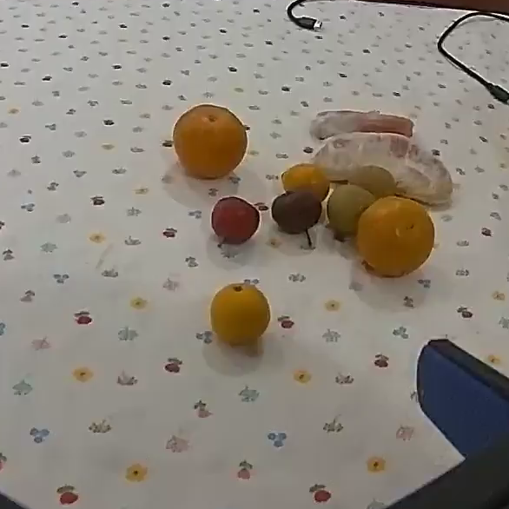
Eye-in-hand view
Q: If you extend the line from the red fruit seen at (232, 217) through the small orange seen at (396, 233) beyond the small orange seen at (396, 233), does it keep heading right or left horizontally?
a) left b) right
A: b
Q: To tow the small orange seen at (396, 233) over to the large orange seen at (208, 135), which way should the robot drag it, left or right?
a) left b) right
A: a
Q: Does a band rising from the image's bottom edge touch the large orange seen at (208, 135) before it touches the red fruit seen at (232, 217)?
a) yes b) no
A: b
